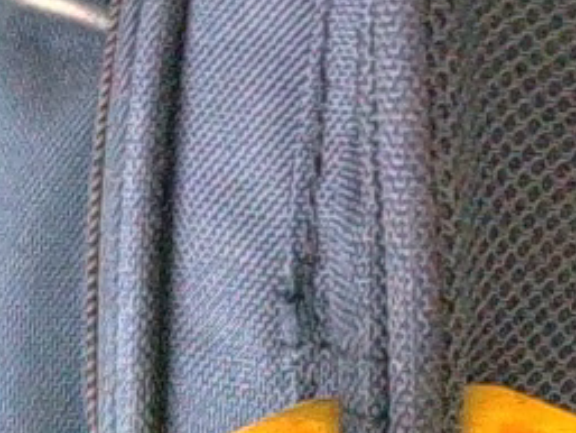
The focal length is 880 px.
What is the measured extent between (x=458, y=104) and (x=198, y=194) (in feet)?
0.115

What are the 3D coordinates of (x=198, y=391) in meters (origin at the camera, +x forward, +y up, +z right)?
(0.105, -0.020, -0.010)

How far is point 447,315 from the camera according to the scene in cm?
7.8

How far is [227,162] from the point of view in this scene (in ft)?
0.335

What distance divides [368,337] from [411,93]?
2.2cm

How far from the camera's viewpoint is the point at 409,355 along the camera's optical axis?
0.077 m

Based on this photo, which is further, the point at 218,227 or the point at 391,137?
the point at 218,227

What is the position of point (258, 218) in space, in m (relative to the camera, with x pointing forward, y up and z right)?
(0.100, 0.000, -0.003)

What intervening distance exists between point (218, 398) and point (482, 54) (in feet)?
0.160

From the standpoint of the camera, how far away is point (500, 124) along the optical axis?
93 mm

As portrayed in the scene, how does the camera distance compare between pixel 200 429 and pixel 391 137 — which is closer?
pixel 391 137

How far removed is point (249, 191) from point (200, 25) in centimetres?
2.1

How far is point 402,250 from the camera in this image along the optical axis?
78 mm

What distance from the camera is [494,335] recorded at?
0.096m

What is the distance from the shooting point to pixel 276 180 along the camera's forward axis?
99mm

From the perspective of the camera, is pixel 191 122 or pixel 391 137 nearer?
pixel 391 137

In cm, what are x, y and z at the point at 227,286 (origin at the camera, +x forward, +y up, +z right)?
(10.3, -0.8, -0.7)

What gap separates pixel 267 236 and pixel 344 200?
0.014m

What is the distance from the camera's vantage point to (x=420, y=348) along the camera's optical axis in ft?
0.253

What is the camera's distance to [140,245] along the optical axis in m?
0.105
